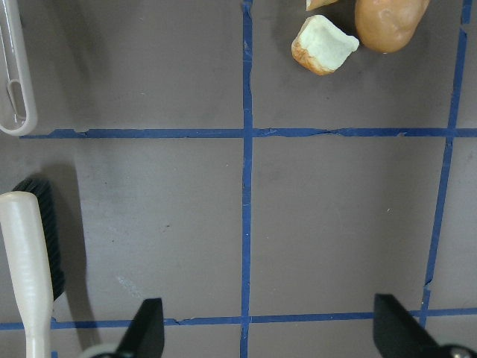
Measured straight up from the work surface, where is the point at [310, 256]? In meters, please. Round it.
0.00 metres.
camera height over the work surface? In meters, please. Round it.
0.39 metres.
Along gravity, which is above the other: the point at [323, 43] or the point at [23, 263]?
The point at [23, 263].
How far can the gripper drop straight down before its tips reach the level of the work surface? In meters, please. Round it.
0.25 metres.
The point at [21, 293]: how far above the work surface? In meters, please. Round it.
0.06 metres.
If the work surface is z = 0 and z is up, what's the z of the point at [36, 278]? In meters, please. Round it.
0.05 metres.
